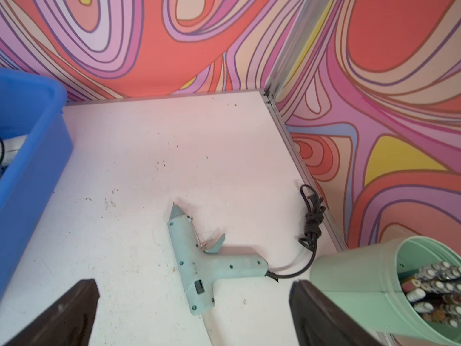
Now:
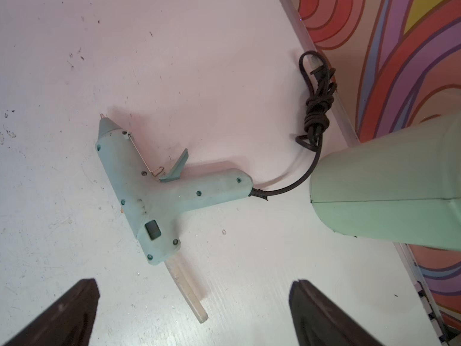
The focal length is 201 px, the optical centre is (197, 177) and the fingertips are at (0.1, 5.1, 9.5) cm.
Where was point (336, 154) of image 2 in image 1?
[327, 256]
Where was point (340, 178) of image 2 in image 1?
[330, 273]
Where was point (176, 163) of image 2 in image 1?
[216, 242]
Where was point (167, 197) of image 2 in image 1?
[210, 265]
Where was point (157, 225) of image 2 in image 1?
[201, 284]
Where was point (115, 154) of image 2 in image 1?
[181, 229]
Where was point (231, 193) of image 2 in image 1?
[253, 270]
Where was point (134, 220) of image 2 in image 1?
[188, 277]
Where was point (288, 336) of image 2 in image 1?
out of view
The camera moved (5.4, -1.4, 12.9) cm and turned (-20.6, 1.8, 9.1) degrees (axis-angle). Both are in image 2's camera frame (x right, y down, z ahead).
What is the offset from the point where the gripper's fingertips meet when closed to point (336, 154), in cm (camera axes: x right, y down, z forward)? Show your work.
Match in image 1: (327, 256)
Lens distortion: small, but non-square pixels can throw off triangulation
Depth ≈ 24.6 cm
Right of the camera = (x - centre x) · depth / focal length = (336 - 197) · 24.6 / 201 = 17.0 cm
Down from the camera = (y - centre y) · depth / focal length = (154 - 177) · 24.6 / 201 = -2.8 cm
From the fingertips = (right, down, depth) - fingertips = (17.0, -2.8, 24.6) - (0.1, 5.1, 9.5) = (16.9, -7.9, 15.1) cm
If I closed now, would that point be between the fingertips? no
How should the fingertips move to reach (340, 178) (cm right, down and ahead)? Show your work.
Match in image 1: (330, 273)
Lens distortion: small
Without the rotation = (330, 273) rotated by (20.6, -1.8, -9.1) degrees = (318, 175)
Parallax in x = 318 - 340 = -22 px
Pixels from centre = 318 - 197 = 121 px
Depth = (focal length · move right - pixels from centre · move ahead) / parallax = (201 · 5.4 - 121 · 12.9) / (-22) = (1085.4 - 1560.9) / (-22) = -475.5 / (-22) = 21.6 cm
Right of the camera = (x - centre x) · depth / focal length = (340 - 197) · 21.6 / 201 = 15.4 cm
Down from the camera = (y - centre y) · depth / focal length = (178 - 177) · 21.6 / 201 = 0.1 cm
From the fingertips = (right, down, depth) - fingertips = (15.4, 0.1, 21.6) - (0.1, 5.1, 9.5) = (15.3, -5.0, 12.1) cm
If I closed now, would that point be between the fingertips? no
